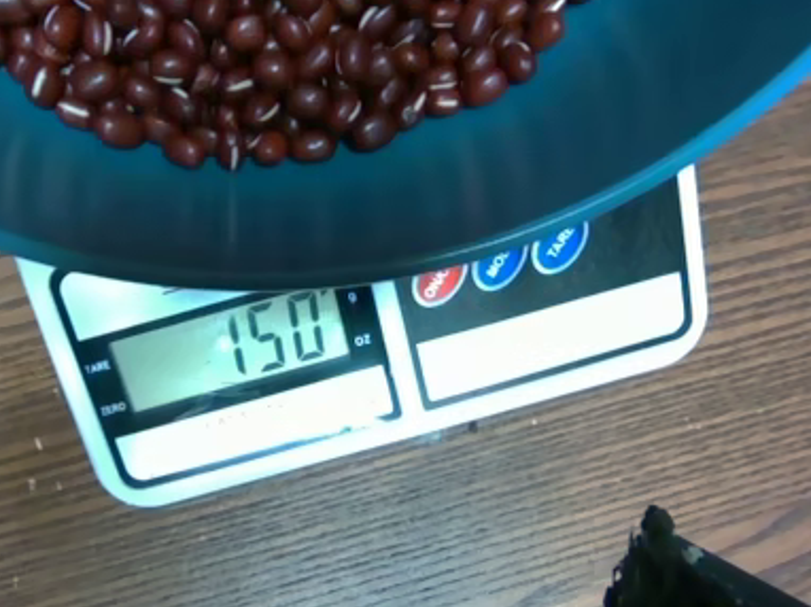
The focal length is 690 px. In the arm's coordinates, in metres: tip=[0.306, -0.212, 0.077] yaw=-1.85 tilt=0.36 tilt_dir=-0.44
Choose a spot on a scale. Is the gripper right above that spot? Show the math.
Scale: pixel (232, 385)
Spot straight below the gripper: (287, 433)
Offset right in the image ≈ -0.013 m
Offset up in the image ≈ 0.012 m
Image right, in the arm's axes = (cos(yaw), sin(yaw)) = (cos(-1.85), sin(-1.85)) = (-0.276, -0.961)
Image up, in the arm's axes = (-sin(yaw), cos(yaw)) = (0.961, -0.276)
Move = offset right × image right + offset up × image up = -0.013 × (-0.276, -0.961) + 0.012 × (0.961, -0.276) = (0.015, 0.009) m
New position = tip + move = (0.306, -0.212) + (0.015, 0.009) = (0.321, -0.203) m
Distance to move = √(0.015² + 0.009²) = 0.017 m
Lined up (within 0.02 m)? 0.017 < 0.02, so yes
